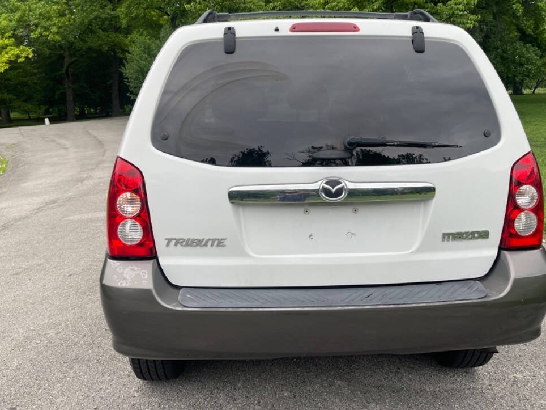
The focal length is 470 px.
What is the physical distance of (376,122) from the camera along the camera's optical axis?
79.3 inches

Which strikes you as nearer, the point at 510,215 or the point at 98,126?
the point at 510,215

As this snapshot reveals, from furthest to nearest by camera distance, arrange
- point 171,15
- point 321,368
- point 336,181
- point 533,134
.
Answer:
point 171,15 > point 533,134 > point 321,368 > point 336,181

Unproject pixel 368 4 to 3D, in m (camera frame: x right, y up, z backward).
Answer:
(2.50, 5.23, -12.01)

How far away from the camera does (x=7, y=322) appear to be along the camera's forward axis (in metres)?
3.57

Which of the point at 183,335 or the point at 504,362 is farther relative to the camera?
the point at 504,362

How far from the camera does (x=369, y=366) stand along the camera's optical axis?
2.80m

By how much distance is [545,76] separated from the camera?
55041 mm

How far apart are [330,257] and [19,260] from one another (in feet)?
13.7

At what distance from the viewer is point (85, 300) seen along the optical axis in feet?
12.8

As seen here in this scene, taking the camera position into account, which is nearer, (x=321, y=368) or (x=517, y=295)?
(x=517, y=295)

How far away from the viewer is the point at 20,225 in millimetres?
6370

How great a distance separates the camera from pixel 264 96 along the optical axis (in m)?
2.03

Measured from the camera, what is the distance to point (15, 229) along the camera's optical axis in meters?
6.19

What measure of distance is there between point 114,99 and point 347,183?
41677 millimetres

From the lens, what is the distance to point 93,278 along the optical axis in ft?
14.3

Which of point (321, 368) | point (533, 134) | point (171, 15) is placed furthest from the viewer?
point (171, 15)

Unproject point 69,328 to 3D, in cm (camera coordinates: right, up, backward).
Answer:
(-147, -89, -343)

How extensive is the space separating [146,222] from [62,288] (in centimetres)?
257

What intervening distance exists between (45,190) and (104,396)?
282 inches

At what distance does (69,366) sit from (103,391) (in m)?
0.41

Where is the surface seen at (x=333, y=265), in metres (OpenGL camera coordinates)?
(0.27, -0.27, -2.07)

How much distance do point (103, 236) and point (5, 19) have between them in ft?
85.5
